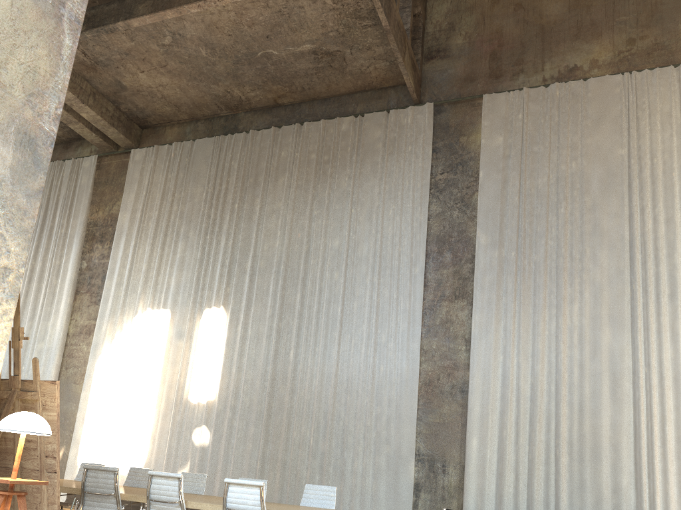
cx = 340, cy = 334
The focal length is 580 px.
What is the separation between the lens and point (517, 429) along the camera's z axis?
959cm

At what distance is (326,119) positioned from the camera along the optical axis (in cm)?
1270

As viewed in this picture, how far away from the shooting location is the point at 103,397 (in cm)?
1286

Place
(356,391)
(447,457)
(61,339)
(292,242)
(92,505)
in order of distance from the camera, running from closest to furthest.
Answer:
(92,505) < (447,457) < (356,391) < (292,242) < (61,339)

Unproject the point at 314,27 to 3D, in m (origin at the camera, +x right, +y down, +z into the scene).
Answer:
(-0.48, -5.81, 11.07)

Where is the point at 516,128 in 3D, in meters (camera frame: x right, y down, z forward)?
(3.32, -3.88, 11.02)

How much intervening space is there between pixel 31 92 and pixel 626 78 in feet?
34.1

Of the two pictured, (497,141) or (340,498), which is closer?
(340,498)

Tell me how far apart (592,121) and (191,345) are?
8.89m

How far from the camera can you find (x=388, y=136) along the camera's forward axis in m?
12.0

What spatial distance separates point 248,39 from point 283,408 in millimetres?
7289

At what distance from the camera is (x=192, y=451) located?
461 inches

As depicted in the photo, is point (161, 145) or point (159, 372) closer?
point (159, 372)

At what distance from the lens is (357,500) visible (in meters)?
10.3

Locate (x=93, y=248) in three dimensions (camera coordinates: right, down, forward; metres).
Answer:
(-6.12, -2.11, 14.48)

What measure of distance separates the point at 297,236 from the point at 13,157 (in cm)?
899

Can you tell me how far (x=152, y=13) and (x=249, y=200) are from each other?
3943 millimetres

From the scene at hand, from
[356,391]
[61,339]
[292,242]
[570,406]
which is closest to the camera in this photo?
[570,406]

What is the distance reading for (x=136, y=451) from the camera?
40.1 ft

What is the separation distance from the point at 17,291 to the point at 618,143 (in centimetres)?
1016

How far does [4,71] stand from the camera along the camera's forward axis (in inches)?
127

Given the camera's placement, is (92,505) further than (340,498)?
No

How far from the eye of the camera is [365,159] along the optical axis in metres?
12.1
